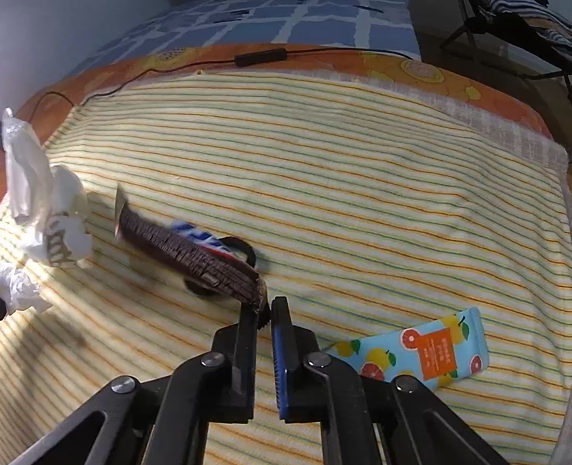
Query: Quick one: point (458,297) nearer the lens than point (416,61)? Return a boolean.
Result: True
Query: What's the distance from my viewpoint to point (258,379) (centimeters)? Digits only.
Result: 13.2
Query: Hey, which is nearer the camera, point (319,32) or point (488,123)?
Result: point (488,123)
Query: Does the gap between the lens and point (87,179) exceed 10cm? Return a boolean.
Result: True
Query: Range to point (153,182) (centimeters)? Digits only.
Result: 20.7
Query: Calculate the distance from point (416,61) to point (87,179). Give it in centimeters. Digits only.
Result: 43.7
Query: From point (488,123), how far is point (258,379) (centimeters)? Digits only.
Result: 29.5
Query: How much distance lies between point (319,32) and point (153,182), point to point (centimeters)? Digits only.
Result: 43.9
